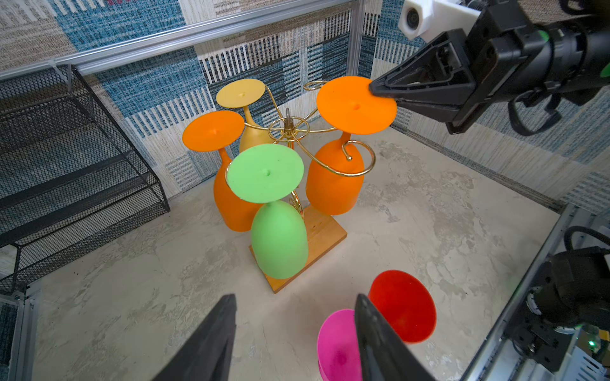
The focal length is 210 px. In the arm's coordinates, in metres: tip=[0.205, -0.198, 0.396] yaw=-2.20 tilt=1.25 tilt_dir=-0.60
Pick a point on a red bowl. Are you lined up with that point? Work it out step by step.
Red bowl: pixel (399, 295)
Spot straight below the gripper: below the image
Gap right in the image ≈ 0.145 m
Gap up in the image ≈ 0.085 m
Image right, in the arm's axes = (cos(yaw), sin(yaw)) = (cos(-2.20), sin(-2.20)) = (-0.589, -0.808)
Image up, in the arm's axes = (-sin(yaw), cos(yaw)) = (0.808, -0.589)
Move = gap right · image right + gap up · image up = 0.145 · (-0.589, -0.808) + 0.085 · (0.808, -0.589) = (-0.017, -0.167) m
Goal = tip + move = (0.205, -0.198) + (-0.017, -0.167) = (0.188, -0.365) m
Length of the move = √((-0.017)² + (-0.167)²) = 0.168 m
Lined up (within 0.02 m)? 0.168 ≥ 0.02, so no
